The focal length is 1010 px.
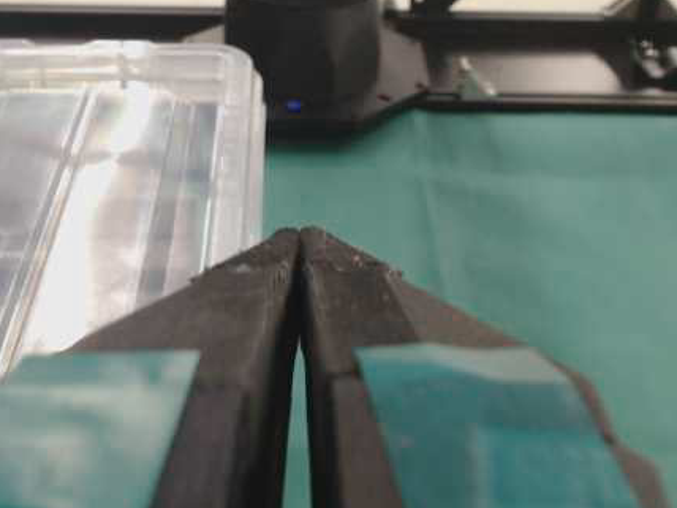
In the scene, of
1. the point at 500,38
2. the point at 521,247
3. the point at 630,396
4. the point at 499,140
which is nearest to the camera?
the point at 630,396

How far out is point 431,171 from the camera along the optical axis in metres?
0.731

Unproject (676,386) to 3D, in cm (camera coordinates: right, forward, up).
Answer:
(18.3, 56.0, -7.2)

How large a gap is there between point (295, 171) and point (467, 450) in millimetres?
652

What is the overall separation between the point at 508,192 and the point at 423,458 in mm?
649

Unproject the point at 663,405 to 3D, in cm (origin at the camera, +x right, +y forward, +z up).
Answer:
(17.2, 54.7, -8.0)

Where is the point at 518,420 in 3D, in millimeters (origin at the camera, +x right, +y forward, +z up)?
(14, 81, -13)

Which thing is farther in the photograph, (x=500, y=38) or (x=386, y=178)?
(x=500, y=38)

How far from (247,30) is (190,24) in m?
0.176

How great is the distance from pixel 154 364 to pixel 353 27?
2.173 ft

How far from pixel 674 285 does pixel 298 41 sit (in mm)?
303

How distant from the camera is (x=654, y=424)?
21.08 inches

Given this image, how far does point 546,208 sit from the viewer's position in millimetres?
696

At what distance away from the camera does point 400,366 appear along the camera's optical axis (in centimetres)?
9.0

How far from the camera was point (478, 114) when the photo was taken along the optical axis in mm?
808

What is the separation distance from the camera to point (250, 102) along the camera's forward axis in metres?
0.493

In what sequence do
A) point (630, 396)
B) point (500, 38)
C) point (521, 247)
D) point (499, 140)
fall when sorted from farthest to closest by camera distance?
point (500, 38) → point (499, 140) → point (521, 247) → point (630, 396)

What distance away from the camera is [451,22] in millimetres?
901

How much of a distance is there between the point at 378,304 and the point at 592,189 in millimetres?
638

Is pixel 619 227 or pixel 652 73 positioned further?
pixel 652 73

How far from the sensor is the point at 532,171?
0.738 m

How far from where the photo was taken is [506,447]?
0.253ft
